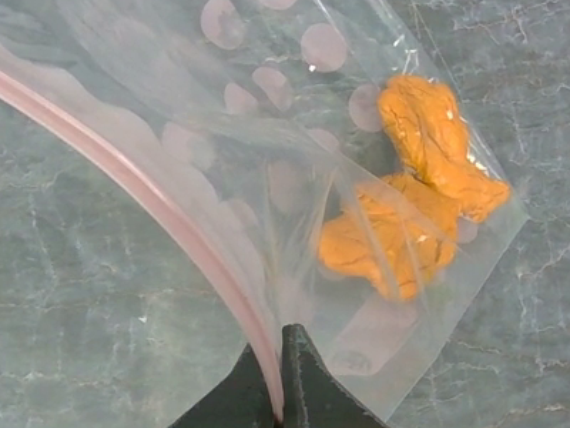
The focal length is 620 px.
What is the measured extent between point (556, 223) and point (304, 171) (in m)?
0.167

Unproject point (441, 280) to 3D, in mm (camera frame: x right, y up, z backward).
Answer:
(87, -37, -342)

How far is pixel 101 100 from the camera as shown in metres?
0.293

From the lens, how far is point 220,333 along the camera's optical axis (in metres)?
0.303

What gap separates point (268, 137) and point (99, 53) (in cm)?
8.9

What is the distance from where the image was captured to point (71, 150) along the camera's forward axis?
28.9 cm

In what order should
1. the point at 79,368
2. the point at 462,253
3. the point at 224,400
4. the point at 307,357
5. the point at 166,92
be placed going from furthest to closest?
the point at 462,253, the point at 166,92, the point at 79,368, the point at 307,357, the point at 224,400

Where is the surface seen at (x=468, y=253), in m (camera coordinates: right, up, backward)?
(0.105, -0.023, -0.351)

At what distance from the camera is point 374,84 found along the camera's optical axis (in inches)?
13.22

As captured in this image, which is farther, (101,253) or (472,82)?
(472,82)

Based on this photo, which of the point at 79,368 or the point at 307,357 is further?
the point at 79,368

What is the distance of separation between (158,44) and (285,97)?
0.221 feet

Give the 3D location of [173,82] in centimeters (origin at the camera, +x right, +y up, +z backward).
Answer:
(-5.4, 6.3, -30.5)

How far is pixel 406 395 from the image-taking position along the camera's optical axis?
332 mm

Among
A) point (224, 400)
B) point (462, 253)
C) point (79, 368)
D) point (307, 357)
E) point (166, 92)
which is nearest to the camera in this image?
point (224, 400)

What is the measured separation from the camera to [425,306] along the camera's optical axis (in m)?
0.339

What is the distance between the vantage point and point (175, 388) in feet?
0.963

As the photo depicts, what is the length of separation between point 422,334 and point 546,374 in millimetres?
90

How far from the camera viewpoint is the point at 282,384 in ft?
0.332

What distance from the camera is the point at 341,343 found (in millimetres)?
313

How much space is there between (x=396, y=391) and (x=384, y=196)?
10.7 centimetres

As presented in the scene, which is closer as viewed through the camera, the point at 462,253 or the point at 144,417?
the point at 144,417

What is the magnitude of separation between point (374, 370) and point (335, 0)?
0.197m
